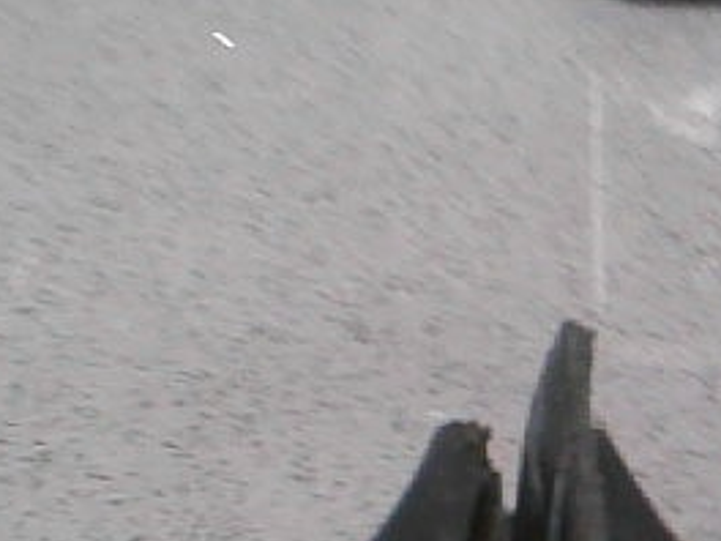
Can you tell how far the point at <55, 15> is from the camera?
20.2in.
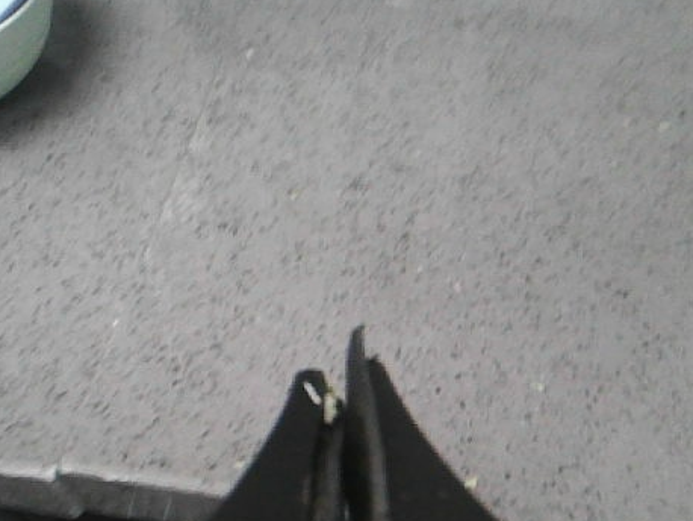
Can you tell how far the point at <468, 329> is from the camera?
11.3in.
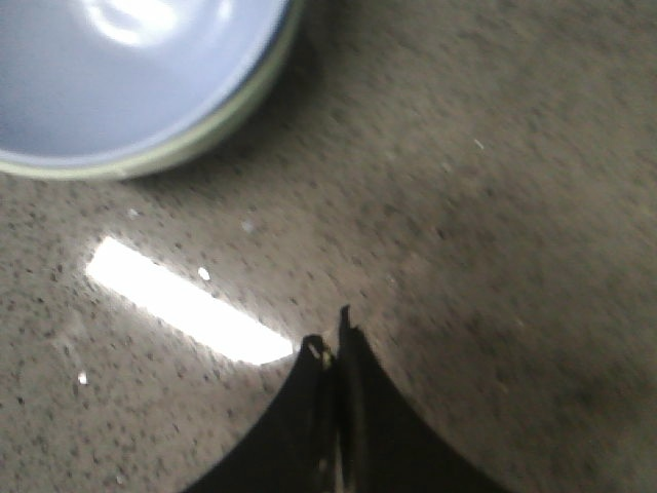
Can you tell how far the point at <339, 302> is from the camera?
7.5in.
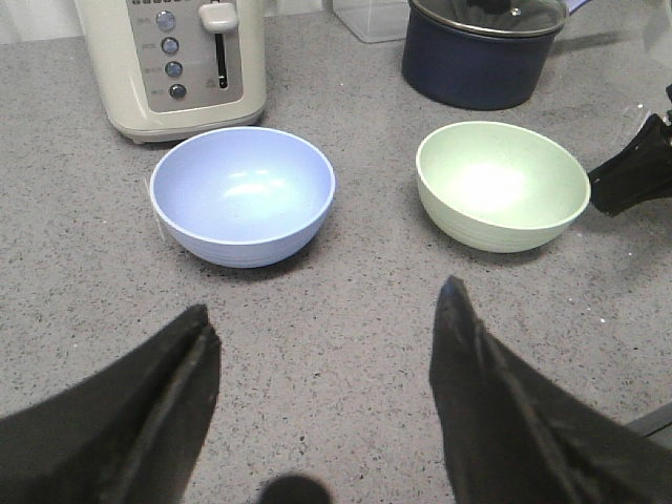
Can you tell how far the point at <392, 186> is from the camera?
18.6in.
